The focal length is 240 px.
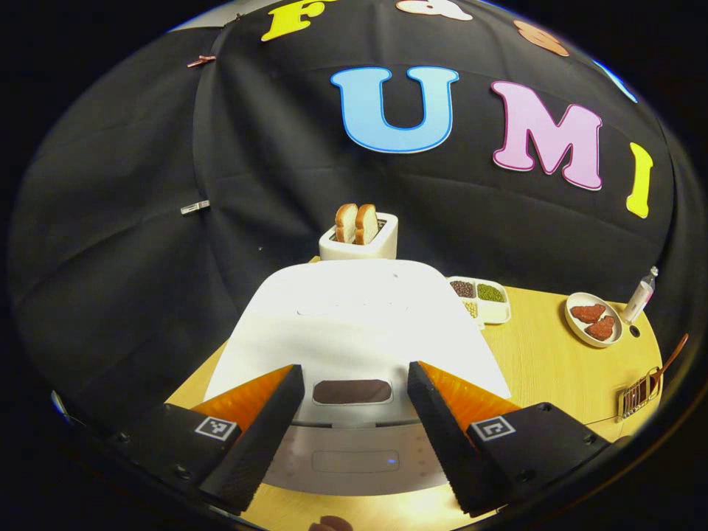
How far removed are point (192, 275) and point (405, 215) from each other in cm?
75.2

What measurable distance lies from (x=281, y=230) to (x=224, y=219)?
23.0 centimetres

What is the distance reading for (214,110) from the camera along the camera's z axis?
52.3 cm

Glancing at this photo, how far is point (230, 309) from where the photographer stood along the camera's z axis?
2.875ft

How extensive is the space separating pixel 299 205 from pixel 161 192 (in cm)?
48.2

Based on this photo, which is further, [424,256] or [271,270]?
[271,270]

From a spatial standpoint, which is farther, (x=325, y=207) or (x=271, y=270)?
(x=271, y=270)

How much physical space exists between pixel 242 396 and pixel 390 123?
626 millimetres

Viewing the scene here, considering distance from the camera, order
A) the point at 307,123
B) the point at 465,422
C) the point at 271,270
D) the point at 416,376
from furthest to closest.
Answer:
the point at 271,270 > the point at 307,123 > the point at 416,376 > the point at 465,422

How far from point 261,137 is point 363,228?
1.555 feet

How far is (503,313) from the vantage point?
43.9 centimetres

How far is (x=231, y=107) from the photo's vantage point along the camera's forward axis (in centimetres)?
51.7

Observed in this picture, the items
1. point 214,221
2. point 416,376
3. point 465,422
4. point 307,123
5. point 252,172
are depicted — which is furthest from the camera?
point 214,221

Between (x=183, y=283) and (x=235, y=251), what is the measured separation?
9.64 inches

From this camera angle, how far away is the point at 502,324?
421mm

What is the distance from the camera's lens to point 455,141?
45.6 cm

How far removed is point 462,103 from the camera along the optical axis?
1.282ft

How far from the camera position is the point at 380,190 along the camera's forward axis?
0.585 metres

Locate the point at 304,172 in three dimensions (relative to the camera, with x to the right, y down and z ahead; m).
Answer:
(-0.138, -0.298, 0.611)

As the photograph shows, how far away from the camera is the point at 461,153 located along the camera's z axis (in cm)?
47.0

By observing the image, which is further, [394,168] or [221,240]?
[221,240]

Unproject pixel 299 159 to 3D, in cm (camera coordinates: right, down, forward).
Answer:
(-15.2, -33.8, 59.0)

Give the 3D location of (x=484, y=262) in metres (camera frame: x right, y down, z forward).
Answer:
(0.376, -0.012, 0.604)
